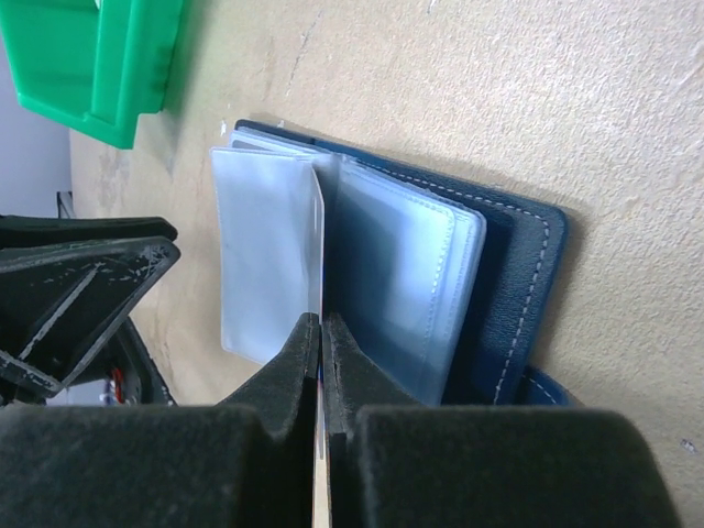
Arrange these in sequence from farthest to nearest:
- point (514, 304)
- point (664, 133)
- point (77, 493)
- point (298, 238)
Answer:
point (298, 238)
point (514, 304)
point (664, 133)
point (77, 493)

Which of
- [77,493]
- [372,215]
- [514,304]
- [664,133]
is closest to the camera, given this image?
[77,493]

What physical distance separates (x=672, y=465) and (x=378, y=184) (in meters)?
0.097

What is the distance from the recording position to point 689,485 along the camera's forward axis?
0.333 ft

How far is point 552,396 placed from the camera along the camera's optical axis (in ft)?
0.389

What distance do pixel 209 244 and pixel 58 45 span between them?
177 mm

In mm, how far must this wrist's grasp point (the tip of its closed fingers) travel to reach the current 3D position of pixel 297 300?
42

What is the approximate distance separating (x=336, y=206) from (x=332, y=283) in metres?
0.027

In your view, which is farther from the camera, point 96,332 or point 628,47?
point 96,332

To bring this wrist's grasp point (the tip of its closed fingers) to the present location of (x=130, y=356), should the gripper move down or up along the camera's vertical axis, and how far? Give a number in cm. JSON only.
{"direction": "down", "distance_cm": 6.5}

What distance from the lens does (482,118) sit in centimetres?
12.8

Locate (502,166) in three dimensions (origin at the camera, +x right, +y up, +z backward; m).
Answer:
(0.038, 0.025, -0.125)

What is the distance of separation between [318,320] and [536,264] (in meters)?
0.058

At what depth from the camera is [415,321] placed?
13.6cm

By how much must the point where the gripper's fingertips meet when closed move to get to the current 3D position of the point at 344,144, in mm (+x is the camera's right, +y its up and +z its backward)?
(7, 60, -22)

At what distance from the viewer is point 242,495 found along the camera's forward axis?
3.4 cm

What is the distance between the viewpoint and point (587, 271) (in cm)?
11.2

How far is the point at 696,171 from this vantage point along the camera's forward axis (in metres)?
0.094

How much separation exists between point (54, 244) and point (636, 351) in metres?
0.230

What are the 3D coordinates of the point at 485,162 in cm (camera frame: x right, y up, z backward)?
(3.5, 2.7, -12.9)

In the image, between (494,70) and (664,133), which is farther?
(494,70)

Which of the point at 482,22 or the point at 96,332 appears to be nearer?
the point at 482,22

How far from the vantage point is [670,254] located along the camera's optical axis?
9.9 centimetres

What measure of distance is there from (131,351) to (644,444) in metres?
0.445

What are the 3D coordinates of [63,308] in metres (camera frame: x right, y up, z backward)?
(-0.125, -0.019, -0.199)

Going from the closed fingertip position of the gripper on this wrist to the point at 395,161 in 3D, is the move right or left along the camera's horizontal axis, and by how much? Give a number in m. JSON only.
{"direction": "right", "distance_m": 0.023}

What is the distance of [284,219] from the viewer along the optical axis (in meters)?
0.182
